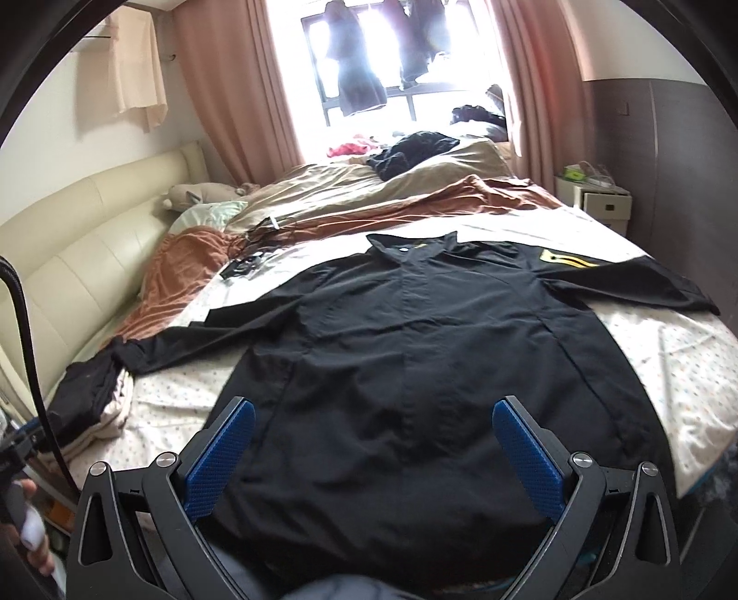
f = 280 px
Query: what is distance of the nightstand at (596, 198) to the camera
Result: 104.9 centimetres.
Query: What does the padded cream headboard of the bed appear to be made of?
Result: Leather or imitation leather
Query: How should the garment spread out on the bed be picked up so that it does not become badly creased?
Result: Grasp it gently by both shoulders and lift it slowly, keeping the fabric spread out.
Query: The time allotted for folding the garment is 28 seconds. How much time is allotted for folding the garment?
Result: The time allotted for folding the garment is 28 seconds.
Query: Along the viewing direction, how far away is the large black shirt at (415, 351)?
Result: 37.1 centimetres.
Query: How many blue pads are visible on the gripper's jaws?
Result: Two blue pads
